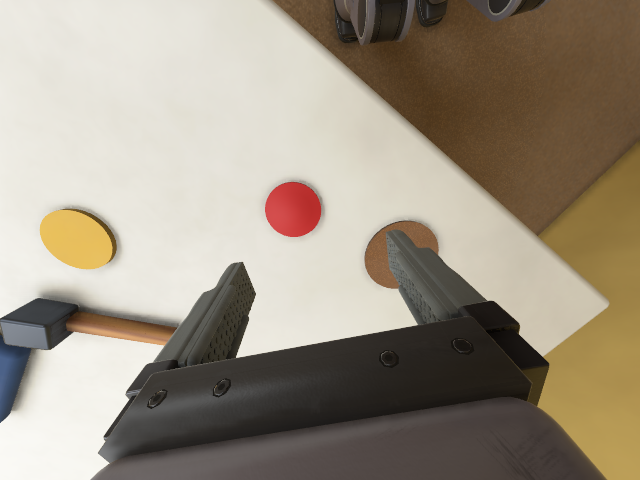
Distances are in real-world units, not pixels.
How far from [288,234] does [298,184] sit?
75mm

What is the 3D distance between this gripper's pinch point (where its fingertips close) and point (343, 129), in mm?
214

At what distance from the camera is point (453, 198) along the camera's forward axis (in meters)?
0.34

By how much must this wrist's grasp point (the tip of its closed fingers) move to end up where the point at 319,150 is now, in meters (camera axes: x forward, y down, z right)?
(0.147, -0.136, 0.001)

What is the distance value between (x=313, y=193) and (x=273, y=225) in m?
0.07

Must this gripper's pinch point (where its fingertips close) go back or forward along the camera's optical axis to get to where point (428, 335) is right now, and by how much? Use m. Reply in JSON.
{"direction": "back", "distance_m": 0.094}

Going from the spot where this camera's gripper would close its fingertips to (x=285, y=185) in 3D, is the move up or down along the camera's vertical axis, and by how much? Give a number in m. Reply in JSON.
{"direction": "up", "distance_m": 0.091}

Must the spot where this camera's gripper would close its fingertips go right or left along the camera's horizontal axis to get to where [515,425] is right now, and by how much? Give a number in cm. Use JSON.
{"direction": "right", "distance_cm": 3.6}

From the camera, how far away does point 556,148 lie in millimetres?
1031

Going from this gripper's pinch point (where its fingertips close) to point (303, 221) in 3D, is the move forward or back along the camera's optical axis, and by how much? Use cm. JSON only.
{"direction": "forward", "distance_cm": 17.2}

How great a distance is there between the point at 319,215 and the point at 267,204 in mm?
75

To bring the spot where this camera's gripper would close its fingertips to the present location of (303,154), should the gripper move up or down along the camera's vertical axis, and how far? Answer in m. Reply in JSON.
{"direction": "up", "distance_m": 0.131}

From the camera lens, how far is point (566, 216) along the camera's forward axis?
1.13 meters

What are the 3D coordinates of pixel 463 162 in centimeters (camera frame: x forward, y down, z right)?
(102.7, -35.4, 65.6)

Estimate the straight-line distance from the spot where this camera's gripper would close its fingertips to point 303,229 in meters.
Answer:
0.18

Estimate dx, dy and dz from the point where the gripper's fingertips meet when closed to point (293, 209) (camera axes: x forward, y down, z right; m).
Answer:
(0.163, -0.059, -0.035)

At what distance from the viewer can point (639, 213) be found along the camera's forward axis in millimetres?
914

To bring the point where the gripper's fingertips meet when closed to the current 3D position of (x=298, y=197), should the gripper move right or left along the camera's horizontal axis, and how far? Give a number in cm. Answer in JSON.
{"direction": "left", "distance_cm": 2.8}

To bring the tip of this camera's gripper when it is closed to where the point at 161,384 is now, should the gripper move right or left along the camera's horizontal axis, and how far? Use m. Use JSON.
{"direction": "left", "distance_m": 0.042}

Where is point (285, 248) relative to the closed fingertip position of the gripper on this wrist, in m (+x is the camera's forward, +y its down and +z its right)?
(0.196, -0.003, -0.052)
